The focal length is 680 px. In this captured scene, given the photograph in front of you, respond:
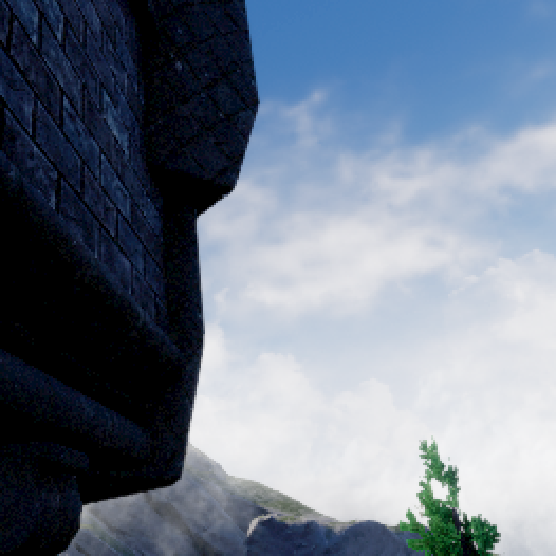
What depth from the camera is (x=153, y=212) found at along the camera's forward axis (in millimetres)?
3119

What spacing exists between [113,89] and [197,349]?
1.27 meters

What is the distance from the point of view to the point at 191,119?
336 cm

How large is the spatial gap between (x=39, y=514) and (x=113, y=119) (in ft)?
4.80

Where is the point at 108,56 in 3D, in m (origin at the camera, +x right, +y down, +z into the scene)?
(-0.70, -0.92, 2.64)

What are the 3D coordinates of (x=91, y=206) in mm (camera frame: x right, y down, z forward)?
(-632, -249, 2199)

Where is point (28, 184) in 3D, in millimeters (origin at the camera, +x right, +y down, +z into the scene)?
(-601, -227, 1544)

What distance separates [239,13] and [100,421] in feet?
8.86

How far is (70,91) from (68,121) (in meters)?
0.12

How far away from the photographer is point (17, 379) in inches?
65.3

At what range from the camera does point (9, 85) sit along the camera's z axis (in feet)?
5.32

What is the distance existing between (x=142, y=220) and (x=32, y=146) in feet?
3.80

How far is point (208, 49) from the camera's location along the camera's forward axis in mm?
3634

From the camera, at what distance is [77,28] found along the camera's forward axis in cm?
225

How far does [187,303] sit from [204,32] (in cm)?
155

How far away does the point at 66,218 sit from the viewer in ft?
6.38

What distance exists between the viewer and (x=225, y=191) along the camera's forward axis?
3.39 m

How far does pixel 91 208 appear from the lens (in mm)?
2198
